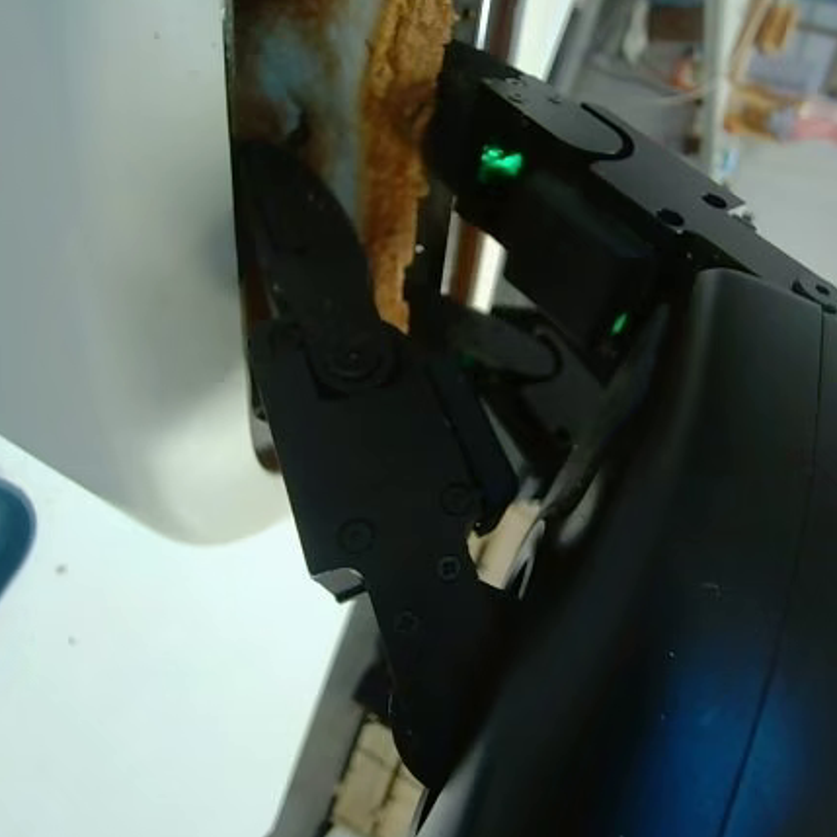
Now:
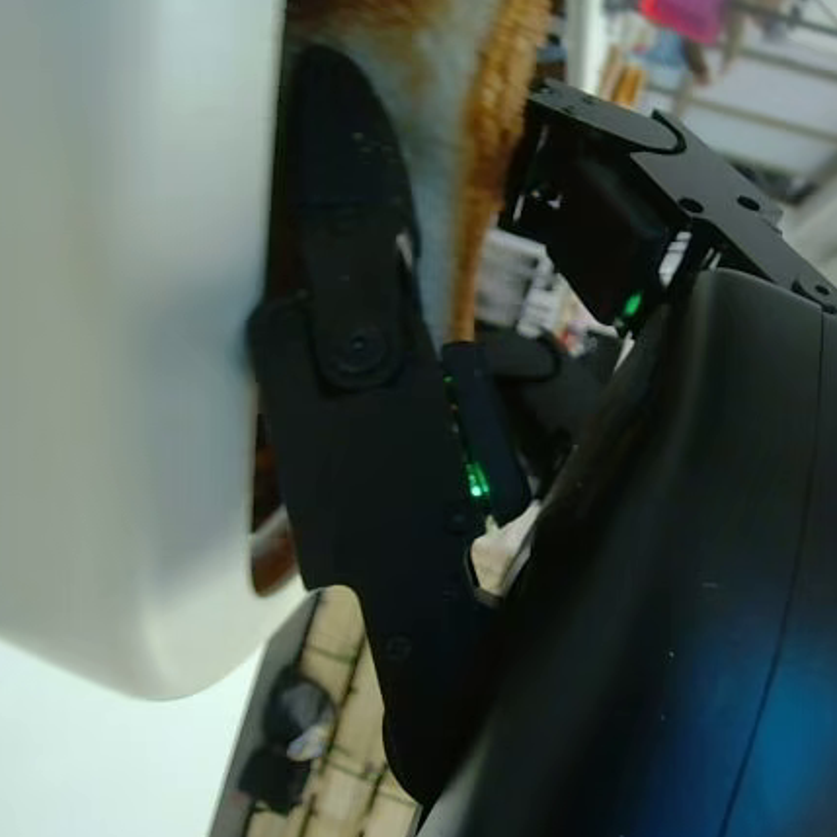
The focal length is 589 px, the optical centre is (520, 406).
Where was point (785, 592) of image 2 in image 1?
on the gripper
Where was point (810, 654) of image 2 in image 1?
on the gripper
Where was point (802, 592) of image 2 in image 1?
on the gripper
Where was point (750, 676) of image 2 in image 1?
on the gripper
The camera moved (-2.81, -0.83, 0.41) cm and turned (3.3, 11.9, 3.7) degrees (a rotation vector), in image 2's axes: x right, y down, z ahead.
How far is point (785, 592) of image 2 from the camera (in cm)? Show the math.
Same point in image 1: it moves with the camera, so can't triangulate
Depth ≈ 5.7 cm
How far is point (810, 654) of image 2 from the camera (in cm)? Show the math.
Same point in image 1: it moves with the camera, so can't triangulate
Depth ≈ 5.6 cm
